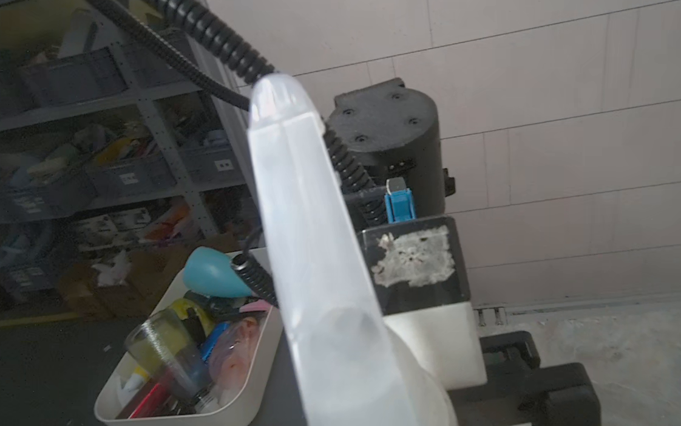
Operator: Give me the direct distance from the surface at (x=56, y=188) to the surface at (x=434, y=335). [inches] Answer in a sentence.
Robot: The vector from the surface at (x=56, y=188) to the surface at (x=434, y=335) has a length of 99.1 inches.
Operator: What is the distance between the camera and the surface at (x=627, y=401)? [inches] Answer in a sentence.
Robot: The surface at (x=627, y=401) sits 20.9 inches from the camera.
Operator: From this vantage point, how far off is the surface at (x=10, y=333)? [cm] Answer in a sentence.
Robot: From where the picture was taken, the surface at (x=10, y=333) is about 259.1 centimetres away.
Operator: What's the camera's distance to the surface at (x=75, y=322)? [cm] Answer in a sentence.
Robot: Seen from the camera, the surface at (x=75, y=322) lies at a depth of 248.9 centimetres.
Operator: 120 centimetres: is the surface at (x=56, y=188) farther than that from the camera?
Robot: yep
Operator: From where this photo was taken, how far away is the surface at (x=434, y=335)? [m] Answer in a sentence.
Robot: The camera sees the surface at (x=434, y=335) at a depth of 0.113 metres.
